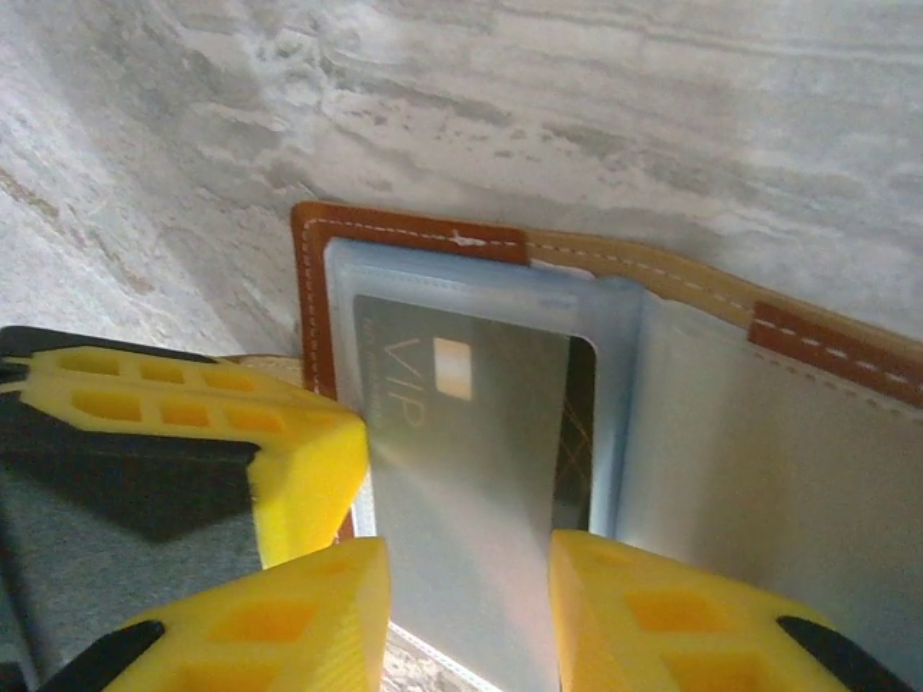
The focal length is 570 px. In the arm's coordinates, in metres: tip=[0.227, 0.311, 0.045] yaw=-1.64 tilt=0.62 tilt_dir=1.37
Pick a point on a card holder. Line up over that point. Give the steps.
Card holder: pixel (773, 467)
Spot straight below the gripper: (525, 501)
Gap right in the picture: about 0.039 m
Gap up in the picture: about 0.017 m
Picture right, in the arm's axes = (cos(yaw), sin(yaw)) = (cos(-1.64), sin(-1.64)) = (-0.069, -0.998)
Picture up, in the arm's axes = (-sin(yaw), cos(yaw)) = (0.998, -0.069)
Move = gap right * picture right + gap up * picture up = 0.039 * (-0.069, -0.998) + 0.017 * (0.998, -0.069) = (0.014, -0.040) m
New position = tip + move = (0.227, 0.311) + (0.014, -0.040) = (0.241, 0.271) m
Length of the move = sqrt(0.014^2 + (-0.040)^2) = 0.042 m
Lined up already (within 0.02 m)? 0.042 >= 0.02, so no
